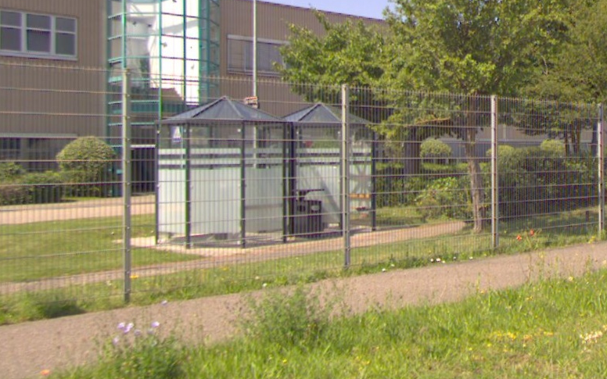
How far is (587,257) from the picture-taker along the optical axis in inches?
376

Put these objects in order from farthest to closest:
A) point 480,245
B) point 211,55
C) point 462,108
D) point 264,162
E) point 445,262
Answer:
point 211,55, point 462,108, point 480,245, point 445,262, point 264,162

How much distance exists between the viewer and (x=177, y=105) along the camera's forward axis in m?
38.9

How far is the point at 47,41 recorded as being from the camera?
38.4 metres

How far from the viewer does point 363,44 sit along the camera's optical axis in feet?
71.8

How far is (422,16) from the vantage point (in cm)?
1135

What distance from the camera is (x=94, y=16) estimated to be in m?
39.4

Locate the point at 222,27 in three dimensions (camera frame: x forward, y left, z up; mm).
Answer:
(43344, 4239, 8502)

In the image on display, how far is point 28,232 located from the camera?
16901 millimetres

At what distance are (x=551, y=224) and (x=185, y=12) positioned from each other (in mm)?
33897

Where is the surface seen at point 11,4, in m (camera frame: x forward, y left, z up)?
(37.38, 12.79, 8.07)

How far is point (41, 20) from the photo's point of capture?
1501 inches

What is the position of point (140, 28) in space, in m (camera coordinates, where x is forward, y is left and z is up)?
(47.35, 9.24, 9.12)

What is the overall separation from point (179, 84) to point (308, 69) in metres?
22.5

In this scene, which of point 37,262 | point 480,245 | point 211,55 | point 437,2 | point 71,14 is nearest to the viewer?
point 480,245

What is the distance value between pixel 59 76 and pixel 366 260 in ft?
106

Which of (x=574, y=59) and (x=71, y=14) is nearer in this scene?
(x=574, y=59)

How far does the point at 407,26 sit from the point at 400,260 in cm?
458

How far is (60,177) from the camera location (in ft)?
118

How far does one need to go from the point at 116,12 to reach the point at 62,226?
23.2 metres

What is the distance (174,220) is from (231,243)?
3.89 feet

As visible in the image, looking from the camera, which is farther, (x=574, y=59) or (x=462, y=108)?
(x=574, y=59)

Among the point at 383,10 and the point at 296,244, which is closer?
the point at 383,10
